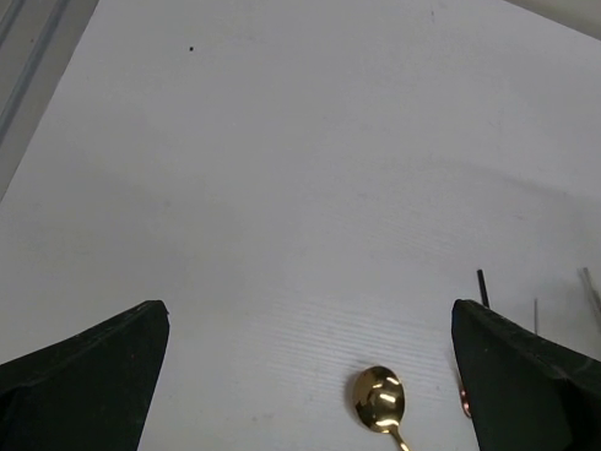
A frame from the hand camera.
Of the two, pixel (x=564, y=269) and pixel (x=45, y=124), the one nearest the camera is pixel (x=45, y=124).
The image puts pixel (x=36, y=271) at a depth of 31.7 centimeters.
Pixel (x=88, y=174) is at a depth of 35.1 centimeters.
